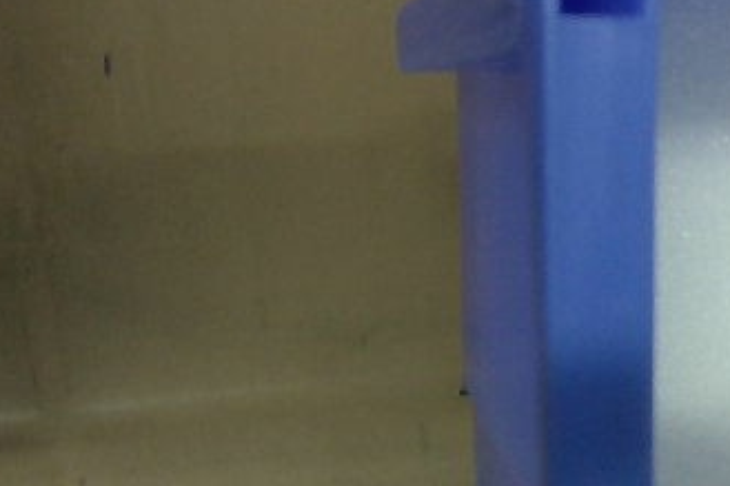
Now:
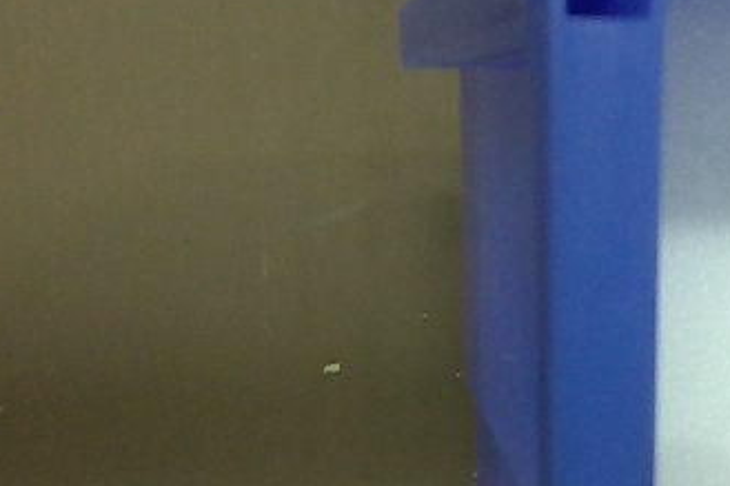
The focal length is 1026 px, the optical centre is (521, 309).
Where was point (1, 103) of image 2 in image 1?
out of view
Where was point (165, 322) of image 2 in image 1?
out of view
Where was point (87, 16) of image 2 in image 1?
out of view
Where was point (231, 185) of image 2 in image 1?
out of view
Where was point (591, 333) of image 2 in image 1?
moved
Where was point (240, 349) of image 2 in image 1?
out of view
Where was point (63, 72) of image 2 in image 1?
out of view
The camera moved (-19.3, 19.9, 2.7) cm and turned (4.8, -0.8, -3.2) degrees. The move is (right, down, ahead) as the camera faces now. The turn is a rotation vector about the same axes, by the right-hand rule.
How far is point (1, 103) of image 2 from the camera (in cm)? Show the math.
Same point in image 1: out of view, so can't triangulate
Depth by eye ≈ 29.4 cm
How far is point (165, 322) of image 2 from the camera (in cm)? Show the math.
Same point in image 1: out of view, so can't triangulate
Depth by eye ≈ 31.7 cm
